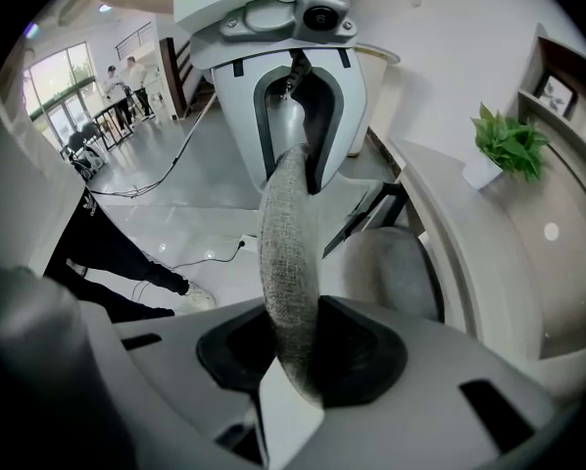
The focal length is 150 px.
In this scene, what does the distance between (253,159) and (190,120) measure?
2.65 m

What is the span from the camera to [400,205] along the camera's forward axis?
0.43 m

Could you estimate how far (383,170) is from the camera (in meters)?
0.93

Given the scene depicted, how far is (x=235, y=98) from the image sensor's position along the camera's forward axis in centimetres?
6.5

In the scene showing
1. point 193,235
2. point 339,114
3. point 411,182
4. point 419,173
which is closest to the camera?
point 339,114

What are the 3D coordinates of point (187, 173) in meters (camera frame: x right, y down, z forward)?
(-0.883, -0.495, 1.030)

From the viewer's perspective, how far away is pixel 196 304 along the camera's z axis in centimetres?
73.8

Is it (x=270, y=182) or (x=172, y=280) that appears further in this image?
(x=172, y=280)

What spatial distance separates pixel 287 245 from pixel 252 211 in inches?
32.18

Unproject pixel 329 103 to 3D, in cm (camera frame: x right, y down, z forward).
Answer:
(2.4, -9.0, 7.7)

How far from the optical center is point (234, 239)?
1021 mm

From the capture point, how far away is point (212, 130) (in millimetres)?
1333

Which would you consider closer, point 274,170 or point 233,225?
point 274,170

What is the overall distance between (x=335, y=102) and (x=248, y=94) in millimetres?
55

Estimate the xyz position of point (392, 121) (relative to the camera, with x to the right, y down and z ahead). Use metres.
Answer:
(0.766, -0.881, 0.808)

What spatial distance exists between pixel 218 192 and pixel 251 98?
100.0cm

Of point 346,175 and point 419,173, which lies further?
point 346,175

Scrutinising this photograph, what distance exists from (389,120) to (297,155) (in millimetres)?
1366

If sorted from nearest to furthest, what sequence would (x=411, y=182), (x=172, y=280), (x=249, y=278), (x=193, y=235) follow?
(x=411, y=182)
(x=172, y=280)
(x=249, y=278)
(x=193, y=235)

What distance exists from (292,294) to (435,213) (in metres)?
0.33

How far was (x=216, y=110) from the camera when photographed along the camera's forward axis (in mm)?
1661

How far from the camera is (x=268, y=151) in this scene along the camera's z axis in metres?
0.09

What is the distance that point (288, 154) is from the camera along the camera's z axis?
104 millimetres
